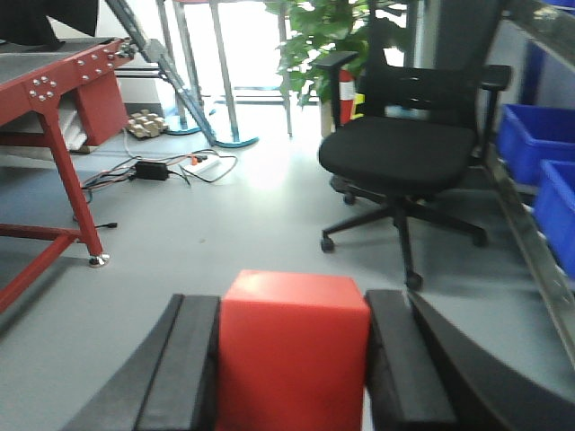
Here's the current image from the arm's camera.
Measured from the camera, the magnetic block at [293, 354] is 0.1m away.
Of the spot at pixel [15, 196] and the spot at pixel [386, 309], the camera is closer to the spot at pixel [386, 309].
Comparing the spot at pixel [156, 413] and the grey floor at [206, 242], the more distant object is the grey floor at [206, 242].
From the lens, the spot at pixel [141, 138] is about 2.9m away.
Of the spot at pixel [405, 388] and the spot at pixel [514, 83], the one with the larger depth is the spot at pixel [514, 83].
